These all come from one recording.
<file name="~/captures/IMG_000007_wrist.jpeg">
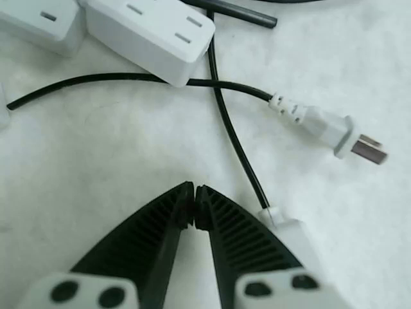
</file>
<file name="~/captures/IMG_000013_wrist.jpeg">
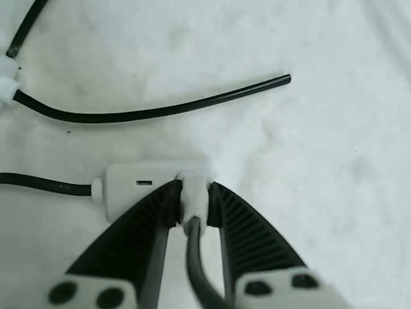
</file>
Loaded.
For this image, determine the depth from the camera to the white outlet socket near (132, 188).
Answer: 0.134 metres
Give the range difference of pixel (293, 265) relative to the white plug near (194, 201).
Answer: -0.037 metres
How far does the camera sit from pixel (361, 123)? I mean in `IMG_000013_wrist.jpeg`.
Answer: 0.133 metres
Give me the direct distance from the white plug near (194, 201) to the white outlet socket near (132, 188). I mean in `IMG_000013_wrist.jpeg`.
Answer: 0.032 metres
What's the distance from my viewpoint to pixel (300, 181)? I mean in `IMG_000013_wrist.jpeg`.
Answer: 0.139 metres
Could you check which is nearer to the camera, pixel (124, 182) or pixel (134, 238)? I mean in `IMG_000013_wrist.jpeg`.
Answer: Pixel (134, 238)
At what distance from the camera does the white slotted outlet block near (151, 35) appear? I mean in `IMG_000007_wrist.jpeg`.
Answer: 0.117 metres
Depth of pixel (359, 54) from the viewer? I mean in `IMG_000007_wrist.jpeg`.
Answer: 0.144 metres
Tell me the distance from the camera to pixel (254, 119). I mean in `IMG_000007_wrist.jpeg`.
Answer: 0.141 metres
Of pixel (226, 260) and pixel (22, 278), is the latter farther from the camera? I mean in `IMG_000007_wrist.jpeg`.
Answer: Yes
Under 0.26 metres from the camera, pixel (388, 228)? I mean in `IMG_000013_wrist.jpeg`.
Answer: Yes
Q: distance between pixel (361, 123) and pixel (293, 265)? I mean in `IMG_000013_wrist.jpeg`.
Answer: 0.080 metres
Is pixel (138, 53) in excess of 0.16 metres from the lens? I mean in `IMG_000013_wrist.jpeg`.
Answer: No
